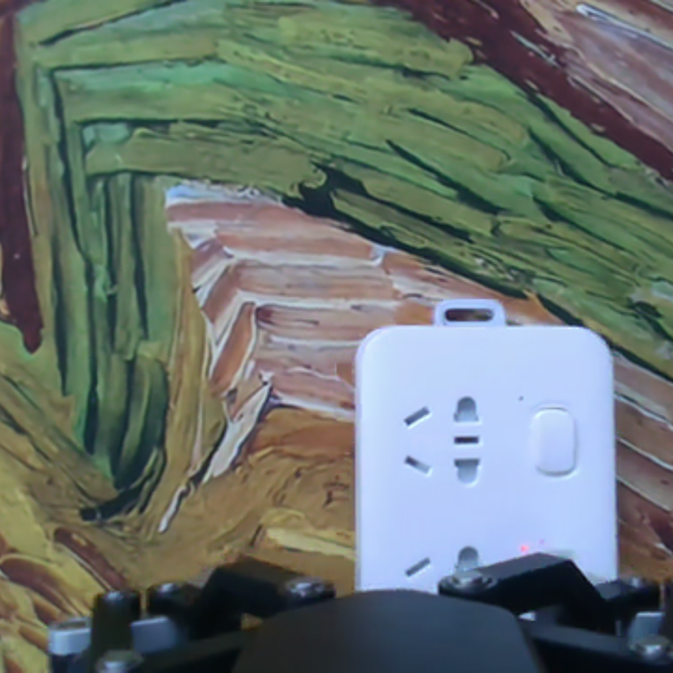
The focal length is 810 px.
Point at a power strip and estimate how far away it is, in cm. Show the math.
Pixel: (485, 436)
Edge pixels: (356, 448), (614, 442)
Span in the image = √((614 − 356)² + (448 − 442)²) = 258 px
Actual span ≈ 7.5 cm
Depth = focal length × actual span ÷ span in the image = 810 × 7.5 ÷ 258 = 23.5 cm
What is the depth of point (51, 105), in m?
0.241
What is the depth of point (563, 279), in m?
0.259
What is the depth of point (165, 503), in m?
0.248
